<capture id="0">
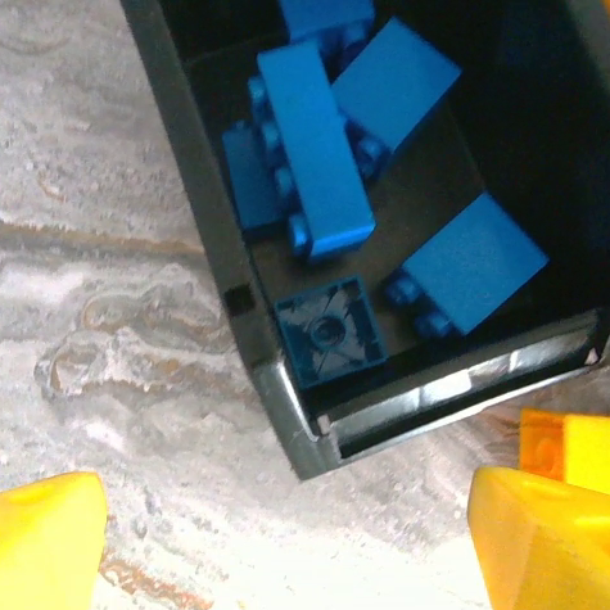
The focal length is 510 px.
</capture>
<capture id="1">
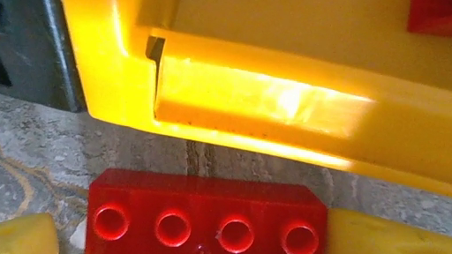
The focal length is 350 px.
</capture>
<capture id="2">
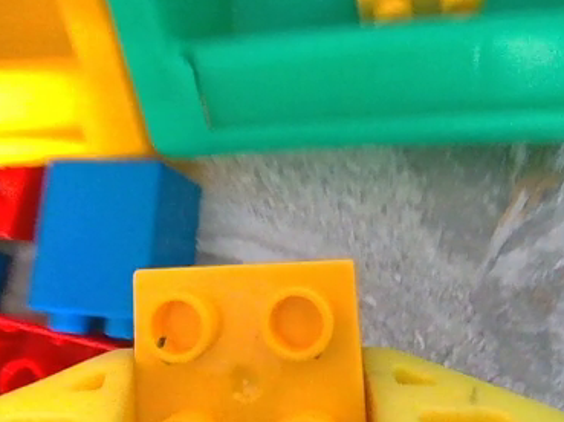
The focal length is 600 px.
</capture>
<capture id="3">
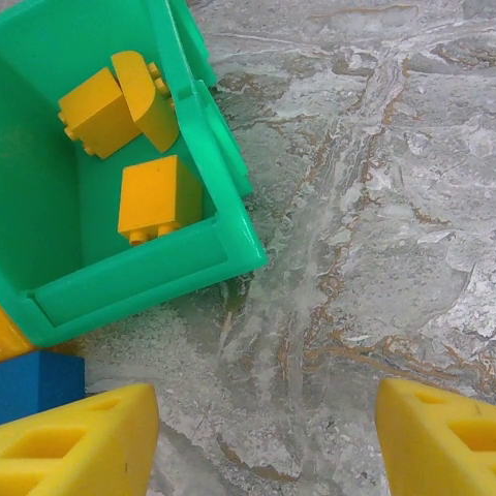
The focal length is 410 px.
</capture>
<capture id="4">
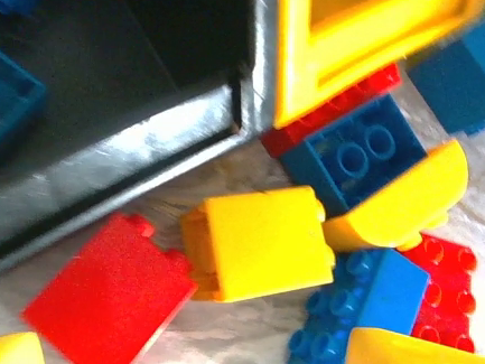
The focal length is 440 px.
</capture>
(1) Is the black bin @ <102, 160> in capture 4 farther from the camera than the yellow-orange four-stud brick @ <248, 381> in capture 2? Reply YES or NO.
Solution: YES.
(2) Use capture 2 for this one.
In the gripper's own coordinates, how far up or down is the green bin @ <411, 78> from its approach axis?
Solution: Up 32 millimeters.
